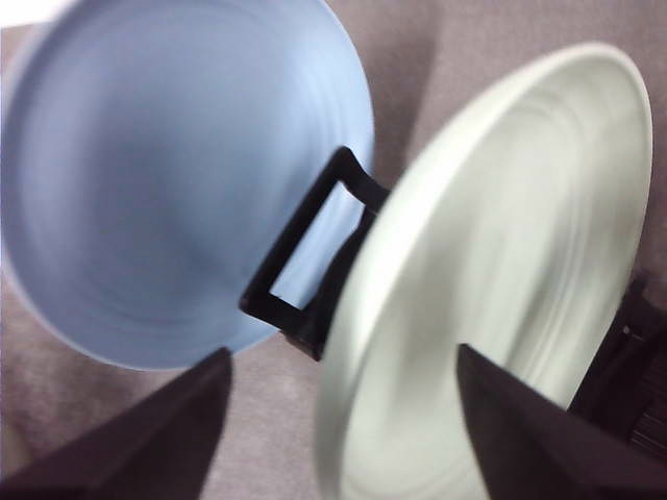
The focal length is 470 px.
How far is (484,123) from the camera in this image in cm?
10.3

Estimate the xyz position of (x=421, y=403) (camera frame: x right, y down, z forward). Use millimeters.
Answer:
(27, 52, 160)

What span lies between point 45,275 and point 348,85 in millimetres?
178

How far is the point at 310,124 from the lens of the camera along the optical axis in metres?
0.275

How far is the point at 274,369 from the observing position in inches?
12.21

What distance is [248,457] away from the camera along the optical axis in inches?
11.65

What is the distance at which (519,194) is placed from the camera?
0.575 feet

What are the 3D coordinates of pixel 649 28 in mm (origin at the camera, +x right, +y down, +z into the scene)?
(202, -145, 309)

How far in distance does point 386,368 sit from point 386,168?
0.715 feet

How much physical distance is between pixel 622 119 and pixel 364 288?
5.29 inches

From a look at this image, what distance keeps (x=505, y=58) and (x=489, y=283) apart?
215mm

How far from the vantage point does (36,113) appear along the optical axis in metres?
0.174

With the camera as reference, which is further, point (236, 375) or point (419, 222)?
point (236, 375)

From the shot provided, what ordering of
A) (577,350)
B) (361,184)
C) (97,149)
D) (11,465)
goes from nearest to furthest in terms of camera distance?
(97,149), (577,350), (361,184), (11,465)

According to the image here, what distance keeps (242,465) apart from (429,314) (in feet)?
0.675

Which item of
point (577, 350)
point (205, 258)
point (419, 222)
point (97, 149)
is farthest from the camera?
point (205, 258)

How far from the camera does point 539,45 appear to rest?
32.9cm

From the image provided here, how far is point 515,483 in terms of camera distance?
0.300 ft

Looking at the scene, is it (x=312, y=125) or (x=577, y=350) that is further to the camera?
(x=312, y=125)

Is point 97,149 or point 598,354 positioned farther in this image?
point 598,354

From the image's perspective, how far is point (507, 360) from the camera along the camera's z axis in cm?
21.9

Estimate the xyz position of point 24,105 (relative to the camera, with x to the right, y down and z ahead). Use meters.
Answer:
(-0.113, -0.051, 0.168)

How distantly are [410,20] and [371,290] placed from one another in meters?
0.329
